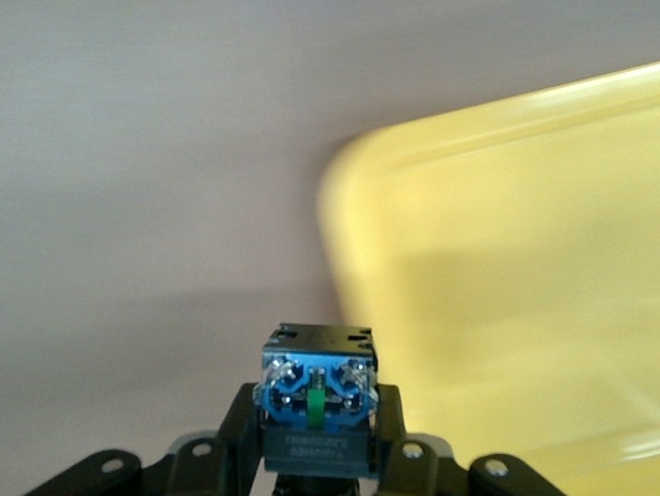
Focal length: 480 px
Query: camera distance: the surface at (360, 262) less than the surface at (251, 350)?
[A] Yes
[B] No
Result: A
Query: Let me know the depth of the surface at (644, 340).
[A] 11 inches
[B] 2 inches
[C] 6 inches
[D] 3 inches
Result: A
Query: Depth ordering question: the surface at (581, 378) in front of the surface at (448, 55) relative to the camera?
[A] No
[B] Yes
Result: A
